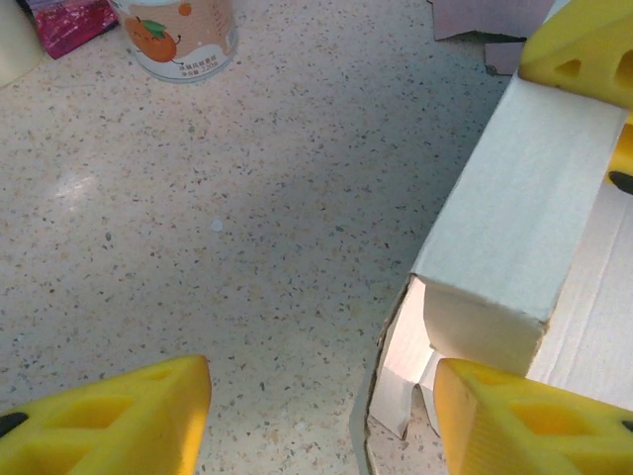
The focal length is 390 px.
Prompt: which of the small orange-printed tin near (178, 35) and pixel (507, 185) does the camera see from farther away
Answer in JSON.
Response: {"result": "small orange-printed tin near (178, 35)"}

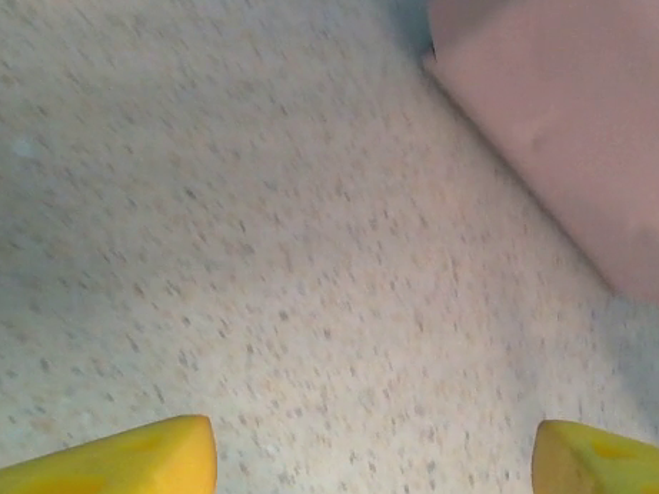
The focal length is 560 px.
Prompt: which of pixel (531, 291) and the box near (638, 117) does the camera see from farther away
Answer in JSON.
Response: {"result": "pixel (531, 291)"}

